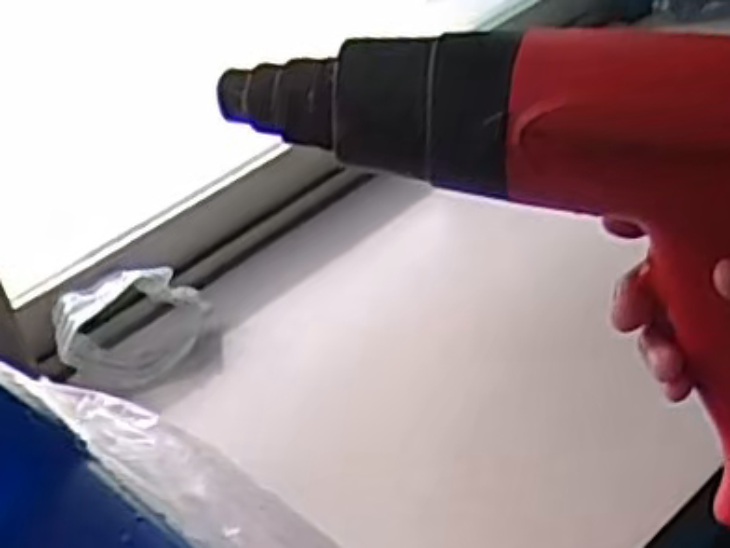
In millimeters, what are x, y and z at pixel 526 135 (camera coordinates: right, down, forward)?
(57, -49, 405)

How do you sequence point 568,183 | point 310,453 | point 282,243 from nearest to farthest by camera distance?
1. point 568,183
2. point 310,453
3. point 282,243

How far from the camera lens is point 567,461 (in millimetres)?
766

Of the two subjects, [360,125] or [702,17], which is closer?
[360,125]

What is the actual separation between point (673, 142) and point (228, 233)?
581 mm

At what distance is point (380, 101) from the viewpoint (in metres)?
0.444

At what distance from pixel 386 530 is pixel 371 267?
0.882 feet

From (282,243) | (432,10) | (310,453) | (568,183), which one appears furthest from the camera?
(432,10)

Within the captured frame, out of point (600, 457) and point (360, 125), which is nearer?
point (360, 125)

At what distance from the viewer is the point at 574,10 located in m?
1.160

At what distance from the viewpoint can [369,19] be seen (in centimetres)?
109.2

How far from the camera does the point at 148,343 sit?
0.899 metres

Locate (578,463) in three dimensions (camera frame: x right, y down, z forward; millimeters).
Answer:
(142, 126, 765)

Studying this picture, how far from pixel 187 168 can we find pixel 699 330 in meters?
0.713

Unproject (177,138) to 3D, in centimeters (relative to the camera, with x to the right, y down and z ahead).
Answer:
(-16.3, -11.8, 101.4)

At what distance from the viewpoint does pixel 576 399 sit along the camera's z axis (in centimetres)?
76.8

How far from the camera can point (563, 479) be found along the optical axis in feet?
2.526

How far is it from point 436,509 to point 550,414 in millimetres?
99

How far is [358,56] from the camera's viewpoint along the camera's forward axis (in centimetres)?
45.9

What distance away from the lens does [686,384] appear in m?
0.449

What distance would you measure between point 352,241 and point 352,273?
0.031 meters

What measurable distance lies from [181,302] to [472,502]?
0.276 meters

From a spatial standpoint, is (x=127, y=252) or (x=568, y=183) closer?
(x=568, y=183)
